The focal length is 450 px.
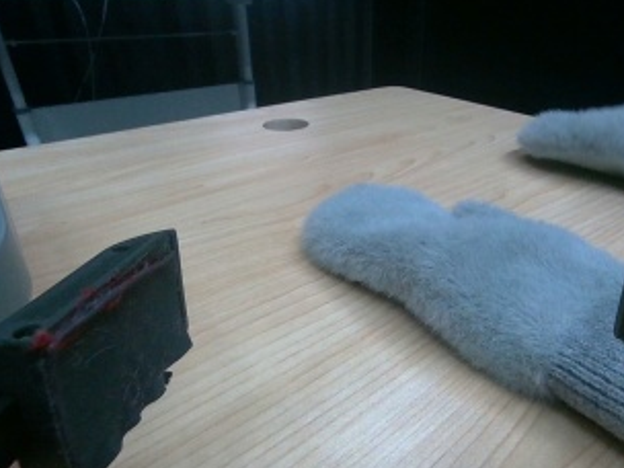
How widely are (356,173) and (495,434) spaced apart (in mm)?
249

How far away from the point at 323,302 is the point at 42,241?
0.179m

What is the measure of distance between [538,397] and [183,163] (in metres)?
0.330

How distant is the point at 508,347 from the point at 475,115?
0.422 meters

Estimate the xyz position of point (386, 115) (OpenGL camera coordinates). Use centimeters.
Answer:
(8.9, 13.9, -51.9)

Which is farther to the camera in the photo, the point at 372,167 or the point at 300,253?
the point at 372,167

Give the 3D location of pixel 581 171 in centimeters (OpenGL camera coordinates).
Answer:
(22.8, 5.3, -35.3)

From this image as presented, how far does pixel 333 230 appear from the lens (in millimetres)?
233

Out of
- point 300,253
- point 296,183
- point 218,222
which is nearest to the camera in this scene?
point 300,253

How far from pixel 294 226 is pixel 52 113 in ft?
4.595

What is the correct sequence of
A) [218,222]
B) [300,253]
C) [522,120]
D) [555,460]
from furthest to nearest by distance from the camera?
[522,120] > [218,222] > [300,253] > [555,460]

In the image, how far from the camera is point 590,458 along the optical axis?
5.34 inches

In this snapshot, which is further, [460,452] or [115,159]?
[115,159]

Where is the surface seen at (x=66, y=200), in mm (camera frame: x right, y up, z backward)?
(-173, 24, -335)

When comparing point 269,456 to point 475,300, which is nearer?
point 269,456

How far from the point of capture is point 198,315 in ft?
0.698

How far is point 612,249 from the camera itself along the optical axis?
244 millimetres

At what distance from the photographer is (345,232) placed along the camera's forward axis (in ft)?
0.743

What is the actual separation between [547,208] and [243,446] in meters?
0.251

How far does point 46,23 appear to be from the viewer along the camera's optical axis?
5.340 feet

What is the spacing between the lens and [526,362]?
153 mm

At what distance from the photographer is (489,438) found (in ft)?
0.476

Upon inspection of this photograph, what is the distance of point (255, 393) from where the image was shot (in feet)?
0.558
